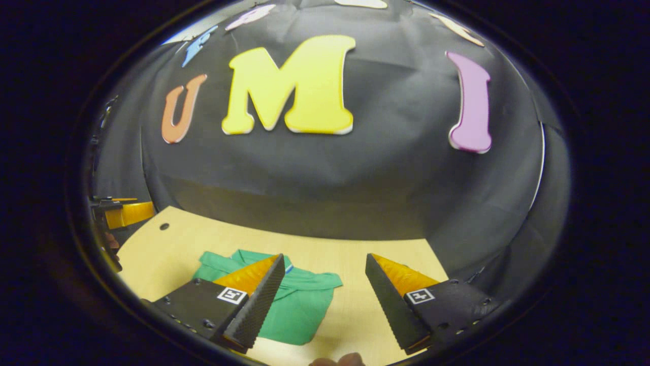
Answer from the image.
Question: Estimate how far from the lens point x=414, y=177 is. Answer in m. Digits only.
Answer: 0.338

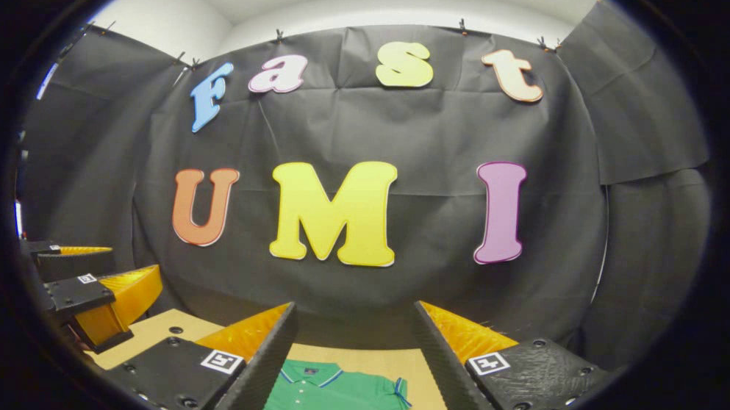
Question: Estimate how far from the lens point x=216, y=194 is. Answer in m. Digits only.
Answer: 0.663

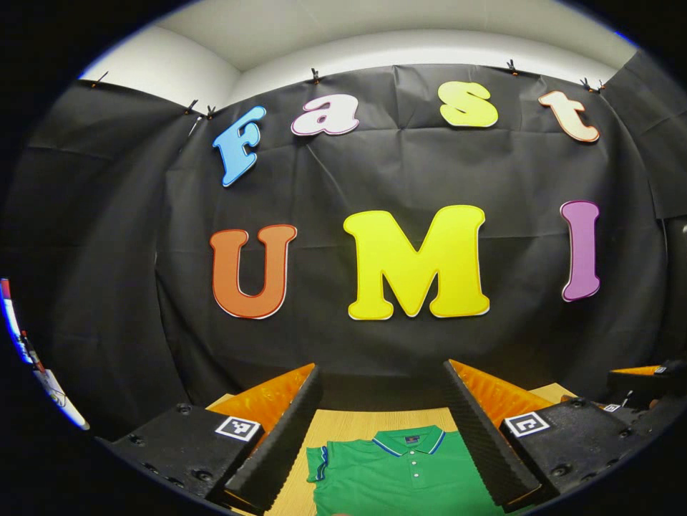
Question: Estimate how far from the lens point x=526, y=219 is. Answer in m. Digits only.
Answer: 0.414

